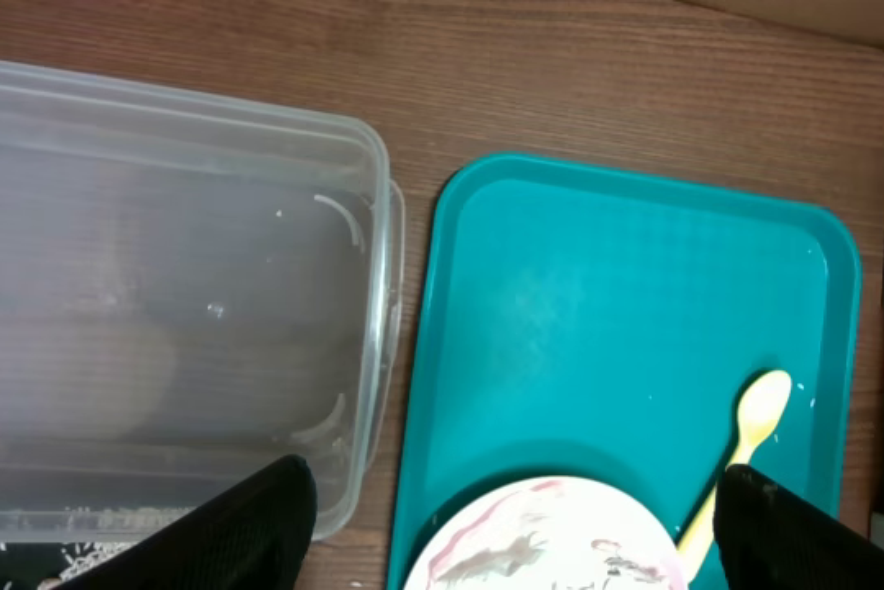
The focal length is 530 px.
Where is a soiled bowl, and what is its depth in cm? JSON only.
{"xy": [557, 533], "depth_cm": 32.5}
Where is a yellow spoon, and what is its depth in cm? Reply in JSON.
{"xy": [762, 407], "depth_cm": 36.6}
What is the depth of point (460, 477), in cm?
33.9
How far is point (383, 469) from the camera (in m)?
0.333
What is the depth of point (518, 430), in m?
0.346
